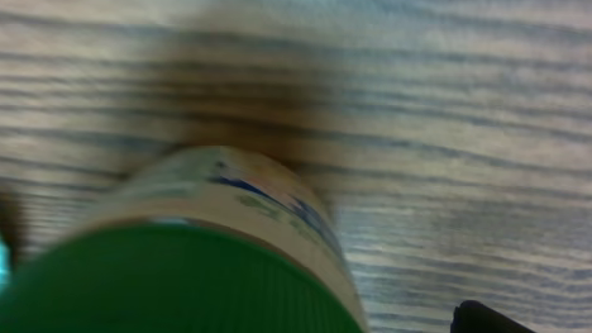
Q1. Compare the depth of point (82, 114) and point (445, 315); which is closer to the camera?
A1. point (82, 114)

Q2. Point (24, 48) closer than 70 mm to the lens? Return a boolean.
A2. false

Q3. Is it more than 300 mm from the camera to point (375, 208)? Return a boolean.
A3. false

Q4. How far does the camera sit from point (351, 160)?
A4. 118 mm

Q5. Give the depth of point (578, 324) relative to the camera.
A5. 134 mm

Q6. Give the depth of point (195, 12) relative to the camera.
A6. 106 mm

